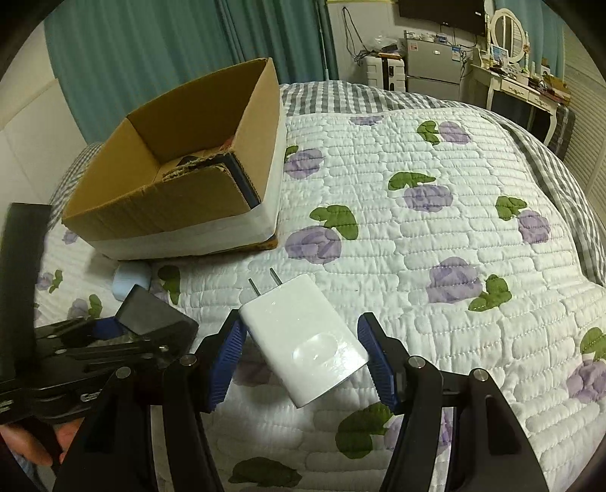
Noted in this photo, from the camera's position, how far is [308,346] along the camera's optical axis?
0.290 feet

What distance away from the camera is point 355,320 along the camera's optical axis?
0.147 meters

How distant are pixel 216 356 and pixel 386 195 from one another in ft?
0.616

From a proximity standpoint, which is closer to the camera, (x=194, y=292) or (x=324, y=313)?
(x=324, y=313)

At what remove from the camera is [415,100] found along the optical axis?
0.302m

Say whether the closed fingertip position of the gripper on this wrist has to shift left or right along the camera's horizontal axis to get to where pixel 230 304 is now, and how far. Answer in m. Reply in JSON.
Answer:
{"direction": "left", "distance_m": 0.058}

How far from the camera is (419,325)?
0.131m

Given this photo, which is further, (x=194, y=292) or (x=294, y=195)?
(x=294, y=195)

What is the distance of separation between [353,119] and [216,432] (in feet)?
1.166

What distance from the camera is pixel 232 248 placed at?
188 millimetres

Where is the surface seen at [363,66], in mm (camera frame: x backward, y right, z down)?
(-1178, 415, -1285)

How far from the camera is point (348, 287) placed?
164mm

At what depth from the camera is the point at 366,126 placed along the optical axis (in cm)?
25.4

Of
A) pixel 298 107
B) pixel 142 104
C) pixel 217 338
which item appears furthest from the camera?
pixel 142 104

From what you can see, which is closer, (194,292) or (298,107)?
(194,292)

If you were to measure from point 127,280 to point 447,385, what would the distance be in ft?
0.884

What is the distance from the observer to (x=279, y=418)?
0.394 feet

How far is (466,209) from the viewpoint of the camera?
0.545 ft

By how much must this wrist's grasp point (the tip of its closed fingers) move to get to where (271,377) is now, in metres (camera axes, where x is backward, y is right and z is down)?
(-0.010, -0.022, 0.046)

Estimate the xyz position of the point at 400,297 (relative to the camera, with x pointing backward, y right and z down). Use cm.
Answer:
(-14.9, 6.7, 3.0)

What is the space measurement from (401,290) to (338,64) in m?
2.059

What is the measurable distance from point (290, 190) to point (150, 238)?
0.464 ft

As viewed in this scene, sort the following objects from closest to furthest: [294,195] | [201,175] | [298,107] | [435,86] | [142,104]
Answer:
[201,175] → [294,195] → [298,107] → [142,104] → [435,86]

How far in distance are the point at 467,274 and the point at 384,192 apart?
10.6 cm

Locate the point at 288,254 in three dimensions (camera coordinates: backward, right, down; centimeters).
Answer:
(-18.8, -1.2, 0.1)

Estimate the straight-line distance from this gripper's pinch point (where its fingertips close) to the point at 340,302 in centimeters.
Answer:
3.8

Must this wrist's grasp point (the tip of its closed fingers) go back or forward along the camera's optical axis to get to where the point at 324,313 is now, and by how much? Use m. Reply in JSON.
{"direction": "back", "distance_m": 0.031}
